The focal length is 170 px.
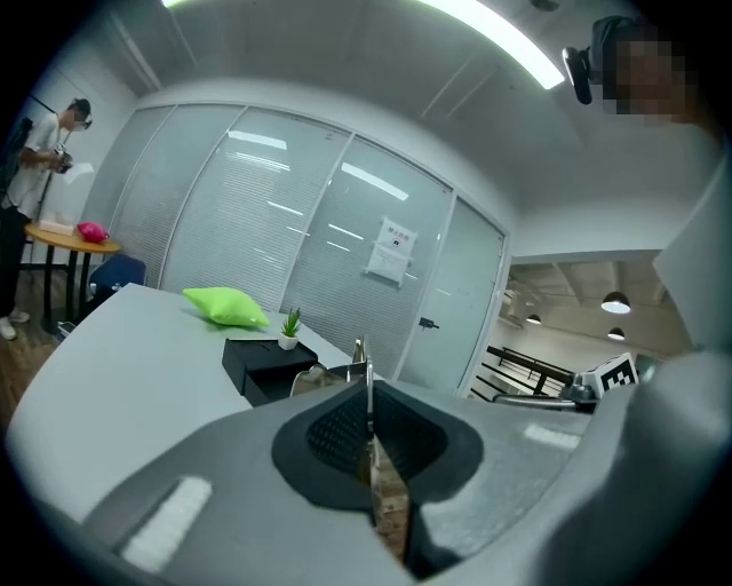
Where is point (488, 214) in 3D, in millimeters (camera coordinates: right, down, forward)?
(1342, -892, 1579)

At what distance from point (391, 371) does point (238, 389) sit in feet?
4.260

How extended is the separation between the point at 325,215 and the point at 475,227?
150.0 centimetres

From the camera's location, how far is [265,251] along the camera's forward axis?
1.092 m

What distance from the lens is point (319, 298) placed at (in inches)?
48.19

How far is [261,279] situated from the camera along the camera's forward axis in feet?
3.597

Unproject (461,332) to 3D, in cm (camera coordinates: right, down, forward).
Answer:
(95.8, 38.2, 161.6)

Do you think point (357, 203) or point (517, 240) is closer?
point (357, 203)

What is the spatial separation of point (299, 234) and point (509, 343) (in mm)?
5434

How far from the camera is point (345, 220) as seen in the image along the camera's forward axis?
4.037 ft

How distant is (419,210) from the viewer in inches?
54.27

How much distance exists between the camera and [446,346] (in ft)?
5.165

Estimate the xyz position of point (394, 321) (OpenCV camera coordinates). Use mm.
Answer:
(216, 213, 1389)

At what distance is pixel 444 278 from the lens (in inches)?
59.06

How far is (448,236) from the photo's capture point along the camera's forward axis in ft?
4.868

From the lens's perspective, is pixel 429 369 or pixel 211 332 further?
pixel 429 369

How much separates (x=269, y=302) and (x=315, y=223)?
2.147 feet

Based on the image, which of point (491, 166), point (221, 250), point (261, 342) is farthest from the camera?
point (491, 166)

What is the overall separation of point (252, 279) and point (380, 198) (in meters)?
1.150

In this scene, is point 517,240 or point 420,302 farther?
point 517,240

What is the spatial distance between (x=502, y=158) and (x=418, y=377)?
2984 mm

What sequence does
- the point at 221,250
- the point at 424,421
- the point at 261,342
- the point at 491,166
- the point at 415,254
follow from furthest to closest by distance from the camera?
the point at 491,166 > the point at 415,254 > the point at 221,250 > the point at 261,342 > the point at 424,421

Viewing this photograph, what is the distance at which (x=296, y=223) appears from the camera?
3.727 ft
